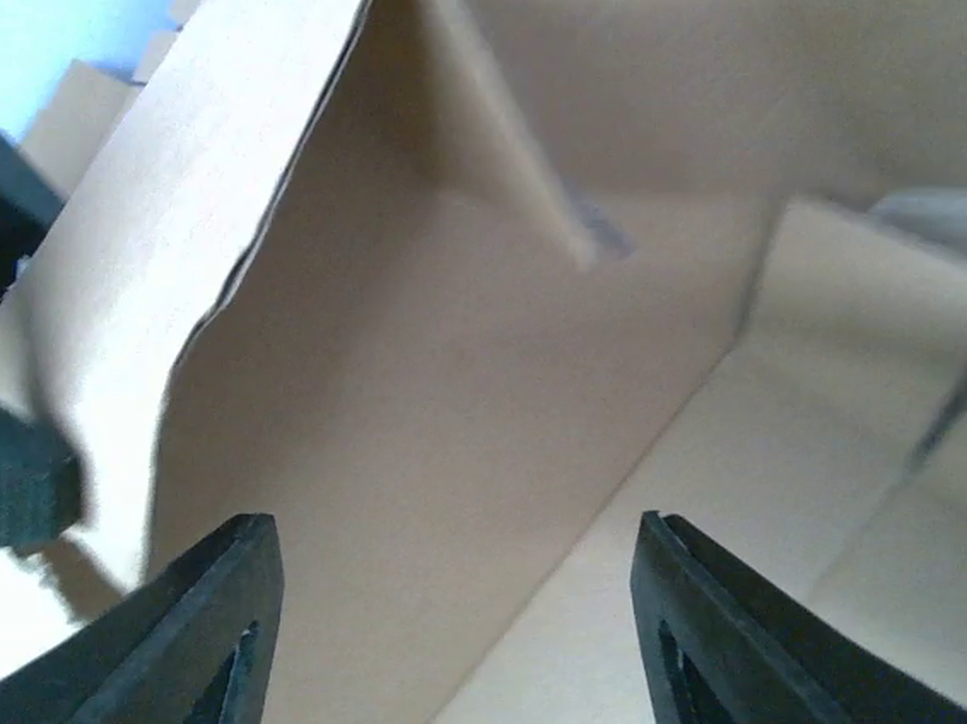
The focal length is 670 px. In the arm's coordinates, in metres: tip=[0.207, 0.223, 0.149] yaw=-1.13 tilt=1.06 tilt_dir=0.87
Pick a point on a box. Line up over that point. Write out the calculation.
Box: pixel (451, 366)
Where the gripper would land: (736, 610)
Offset right in the picture ≈ -0.035 m
Offset up in the picture ≈ 0.054 m
Picture right, in the arm's axes = (cos(yaw), sin(yaw)) = (cos(-1.13), sin(-1.13)) = (0.427, -0.904)
Picture up, in the arm's axes = (-sin(yaw), cos(yaw)) = (0.904, 0.427)
Move = offset right × picture right + offset up × picture up = -0.035 × (0.427, -0.904) + 0.054 × (0.904, 0.427) = (0.034, 0.055) m
New position = tip + move = (0.207, 0.223) + (0.034, 0.055) = (0.241, 0.278) m
Distance to move = √(0.034² + 0.055²) = 0.065 m
Already lined up (within 0.02 m)? 0.065 ≥ 0.02, so no
